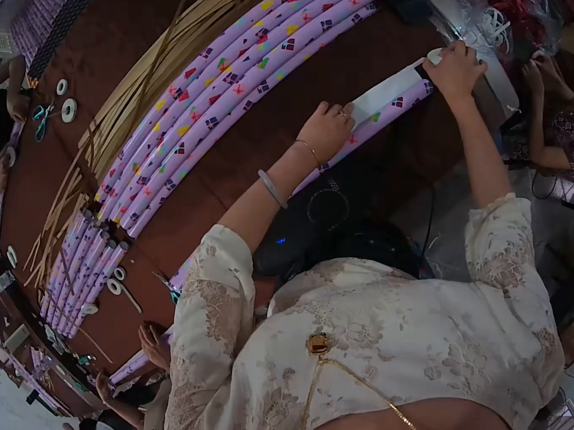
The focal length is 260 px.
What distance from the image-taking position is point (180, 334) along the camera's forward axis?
24.5 centimetres

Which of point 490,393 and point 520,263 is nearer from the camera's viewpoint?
point 490,393

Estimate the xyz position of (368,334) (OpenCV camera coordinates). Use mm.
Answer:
(75, 112, 216)

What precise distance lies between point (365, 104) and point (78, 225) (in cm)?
74.3

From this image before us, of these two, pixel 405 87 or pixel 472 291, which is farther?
pixel 405 87

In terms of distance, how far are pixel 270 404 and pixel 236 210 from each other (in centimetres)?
24.0

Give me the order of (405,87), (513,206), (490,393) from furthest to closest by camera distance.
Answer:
1. (405,87)
2. (513,206)
3. (490,393)

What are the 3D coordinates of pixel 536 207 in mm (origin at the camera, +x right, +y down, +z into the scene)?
(1855, -70, 1255)

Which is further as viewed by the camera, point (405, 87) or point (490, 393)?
point (405, 87)

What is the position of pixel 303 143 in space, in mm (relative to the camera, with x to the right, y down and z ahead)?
(24, -109, 384)

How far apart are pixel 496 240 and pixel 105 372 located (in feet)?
4.442

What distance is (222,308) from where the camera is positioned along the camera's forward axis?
273 millimetres

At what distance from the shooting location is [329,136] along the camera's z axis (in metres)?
0.389

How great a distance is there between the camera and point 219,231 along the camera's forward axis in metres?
0.323

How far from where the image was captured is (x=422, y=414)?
0.124 meters

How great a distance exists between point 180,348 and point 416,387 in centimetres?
22.8

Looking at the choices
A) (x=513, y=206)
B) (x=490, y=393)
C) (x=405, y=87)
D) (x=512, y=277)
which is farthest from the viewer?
(x=405, y=87)

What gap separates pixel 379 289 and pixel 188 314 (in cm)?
20.9

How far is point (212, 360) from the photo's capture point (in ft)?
0.746

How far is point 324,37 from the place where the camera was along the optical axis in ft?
1.230

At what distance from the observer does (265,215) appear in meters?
0.350

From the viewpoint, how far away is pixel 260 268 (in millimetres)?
510

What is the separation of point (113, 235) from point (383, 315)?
2.054 ft
